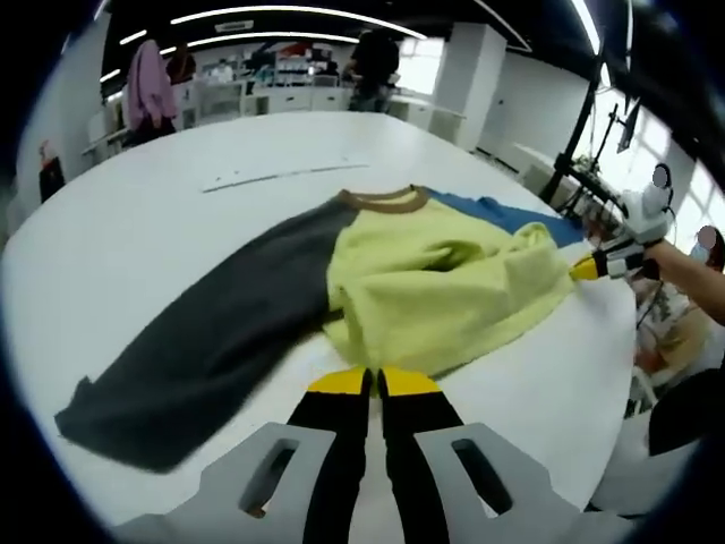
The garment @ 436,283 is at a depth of 6 inches.
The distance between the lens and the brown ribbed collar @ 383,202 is 12 inches.
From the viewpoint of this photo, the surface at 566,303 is 10 inches away.
